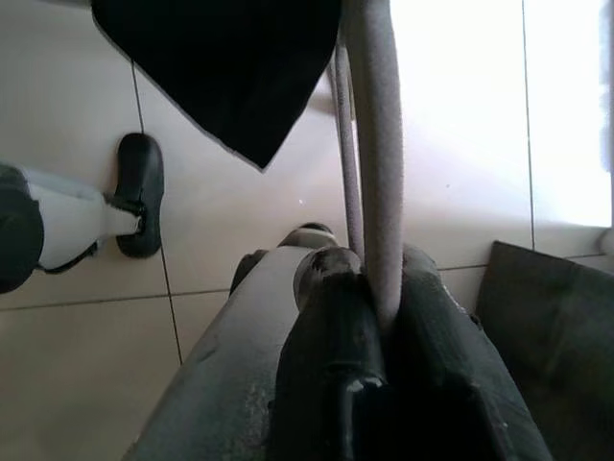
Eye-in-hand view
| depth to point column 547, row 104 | 0.623 meters |
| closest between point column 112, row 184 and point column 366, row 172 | Point column 366, row 172 |
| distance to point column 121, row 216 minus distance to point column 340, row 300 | 0.423 meters |
